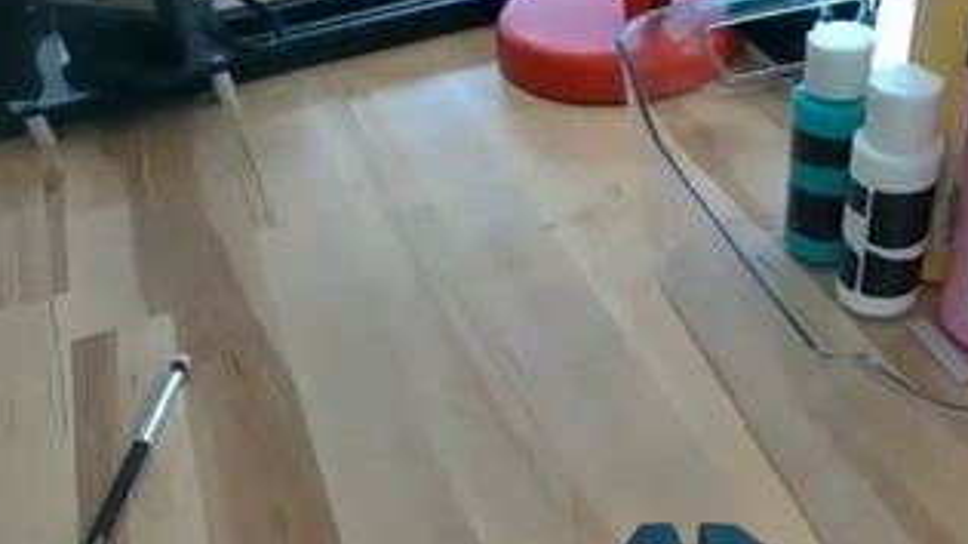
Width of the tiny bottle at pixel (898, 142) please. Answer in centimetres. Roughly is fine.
About 3 cm across.
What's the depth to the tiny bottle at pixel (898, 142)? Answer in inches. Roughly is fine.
It's about 15 in away.
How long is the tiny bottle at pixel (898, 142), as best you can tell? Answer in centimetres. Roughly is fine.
It comes to about 10 cm.
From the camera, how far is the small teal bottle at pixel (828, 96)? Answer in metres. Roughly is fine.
That's 0.40 m.
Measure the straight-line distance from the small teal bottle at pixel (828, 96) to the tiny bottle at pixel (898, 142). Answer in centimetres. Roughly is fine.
roughly 4 cm
